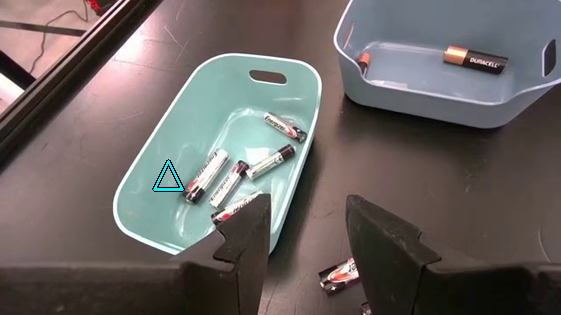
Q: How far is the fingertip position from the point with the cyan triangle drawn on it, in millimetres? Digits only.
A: 139
